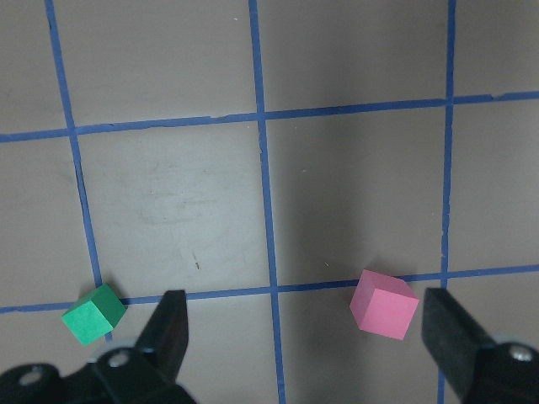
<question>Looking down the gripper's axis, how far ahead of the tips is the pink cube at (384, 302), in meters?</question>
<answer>0.307m</answer>
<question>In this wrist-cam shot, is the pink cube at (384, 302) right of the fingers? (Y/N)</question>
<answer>Y</answer>
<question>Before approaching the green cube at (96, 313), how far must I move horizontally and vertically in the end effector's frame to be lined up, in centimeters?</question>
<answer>left 24.4cm / down 17.0cm</answer>
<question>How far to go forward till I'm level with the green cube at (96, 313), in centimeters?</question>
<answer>30.1cm</answer>
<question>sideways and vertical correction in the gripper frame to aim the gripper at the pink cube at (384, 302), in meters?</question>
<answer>right 0.116m / down 0.153m</answer>
